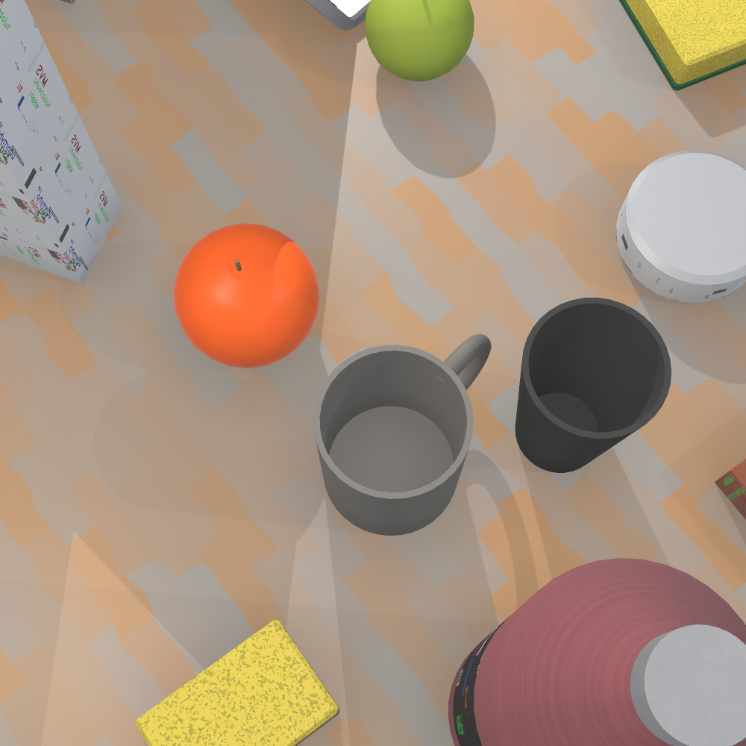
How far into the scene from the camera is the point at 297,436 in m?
0.61

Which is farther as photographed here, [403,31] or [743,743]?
[403,31]

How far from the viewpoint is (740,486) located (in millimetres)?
578

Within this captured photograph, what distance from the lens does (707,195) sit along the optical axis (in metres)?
0.62

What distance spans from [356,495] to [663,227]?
9.53 inches

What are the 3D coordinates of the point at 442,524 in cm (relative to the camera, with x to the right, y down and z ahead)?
(3.8, 8.3, 59.7)

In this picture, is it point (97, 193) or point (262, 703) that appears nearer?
point (262, 703)

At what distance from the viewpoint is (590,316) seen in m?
0.53

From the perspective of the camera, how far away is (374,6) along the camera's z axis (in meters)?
0.65

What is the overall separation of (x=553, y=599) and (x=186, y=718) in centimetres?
26.5

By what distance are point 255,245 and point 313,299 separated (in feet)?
0.14

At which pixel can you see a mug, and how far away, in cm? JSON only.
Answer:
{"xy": [397, 433], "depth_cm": 61.0}

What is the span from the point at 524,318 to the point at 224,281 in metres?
0.18

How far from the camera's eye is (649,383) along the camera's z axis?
1.732 ft

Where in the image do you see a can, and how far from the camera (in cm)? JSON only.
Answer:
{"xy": [686, 227], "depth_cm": 61.5}

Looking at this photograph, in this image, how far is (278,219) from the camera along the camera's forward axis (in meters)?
0.66

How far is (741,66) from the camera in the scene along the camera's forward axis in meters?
0.69

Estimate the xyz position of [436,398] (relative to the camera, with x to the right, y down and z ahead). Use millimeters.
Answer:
(33, 13, 571)
